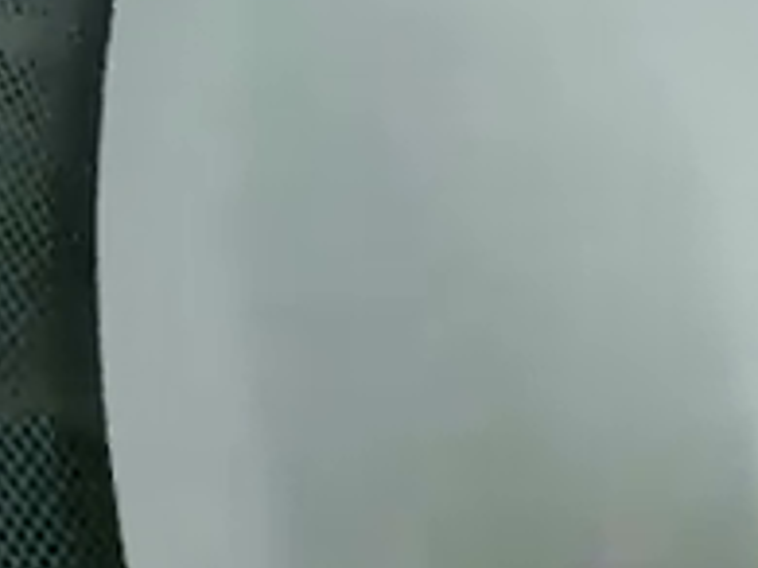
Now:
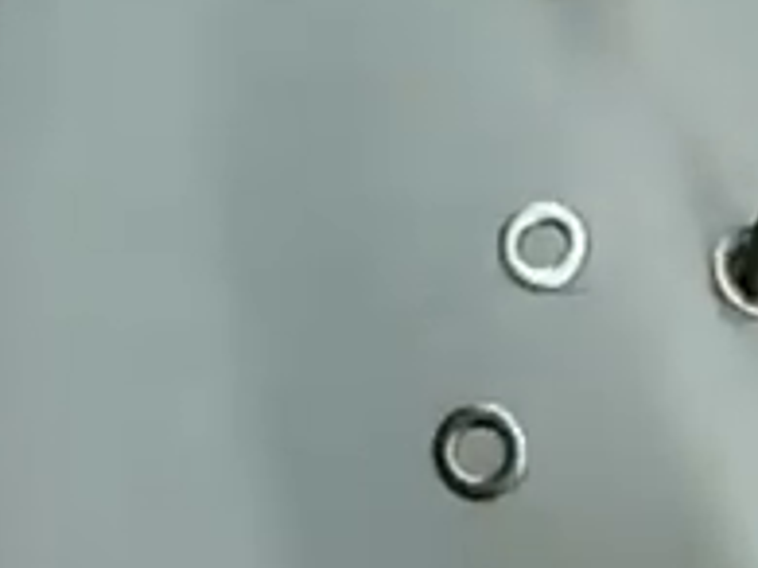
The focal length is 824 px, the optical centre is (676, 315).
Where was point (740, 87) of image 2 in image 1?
out of view
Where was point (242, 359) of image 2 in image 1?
[561, 305]
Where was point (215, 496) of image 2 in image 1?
[515, 481]
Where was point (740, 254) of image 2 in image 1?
out of view
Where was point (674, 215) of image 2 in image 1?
out of view
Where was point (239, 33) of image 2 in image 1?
out of view
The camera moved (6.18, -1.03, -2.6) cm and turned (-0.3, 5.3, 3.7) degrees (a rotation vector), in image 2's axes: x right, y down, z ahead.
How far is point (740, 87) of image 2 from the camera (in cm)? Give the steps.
Match in image 1: out of view, so can't triangulate
Depth ≈ 18.3 cm
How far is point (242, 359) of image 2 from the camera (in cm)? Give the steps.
Match in image 1: (561, 305)
Lens distortion: too large to triangulate
Depth ≈ 16.0 cm
